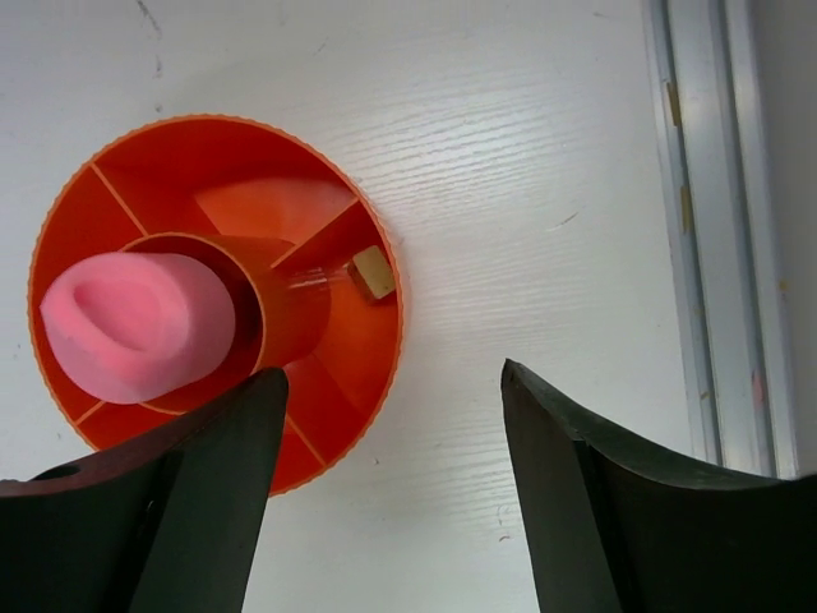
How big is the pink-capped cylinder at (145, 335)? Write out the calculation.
Physical size ≈ 4.1 cm
Opposite edges: (112, 252), (168, 392)
Size in the image = √((168 − 112)² + (392 − 252)²) = 151 px
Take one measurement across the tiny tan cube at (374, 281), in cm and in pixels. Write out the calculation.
Physical size ≈ 2.4 cm
Opposite edges: (360, 252), (383, 297)
Size in the image = √((383 − 360)² + (297 − 252)²) = 51 px
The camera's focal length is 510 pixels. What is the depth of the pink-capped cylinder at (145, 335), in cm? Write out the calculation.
Depth = focal length × physical size / size in the image = 510 × 4.1 / 151 = 13.8 cm
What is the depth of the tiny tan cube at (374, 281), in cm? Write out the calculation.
Depth = focal length × physical size / size in the image = 510 × 2.4 / 51 = 24.0 cm
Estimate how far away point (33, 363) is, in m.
0.30
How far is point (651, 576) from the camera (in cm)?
6.1
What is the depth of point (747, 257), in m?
0.28
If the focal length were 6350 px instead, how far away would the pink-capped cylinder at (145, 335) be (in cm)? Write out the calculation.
Depth = focal length × physical size / size in the image = 6350 × 4.1 / 151 = 172.4 cm
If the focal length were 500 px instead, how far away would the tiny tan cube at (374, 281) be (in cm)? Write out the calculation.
Depth = focal length × physical size / size in the image = 500 × 2.4 / 51 = 23.5 cm
